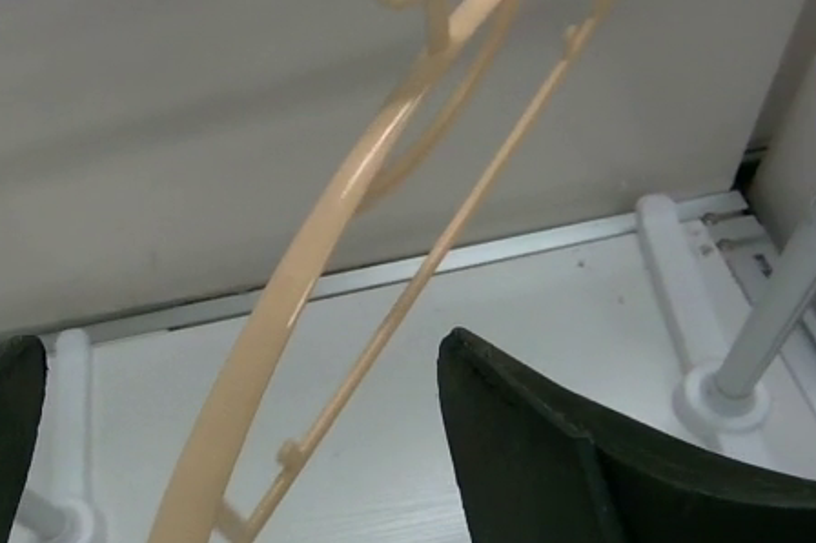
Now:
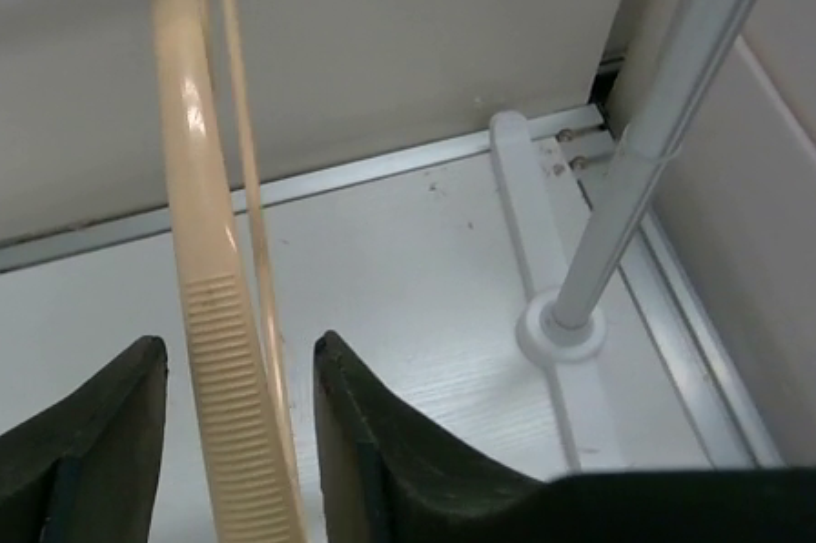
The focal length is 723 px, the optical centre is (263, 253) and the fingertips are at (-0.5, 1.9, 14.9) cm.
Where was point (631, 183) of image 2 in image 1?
[813, 250]
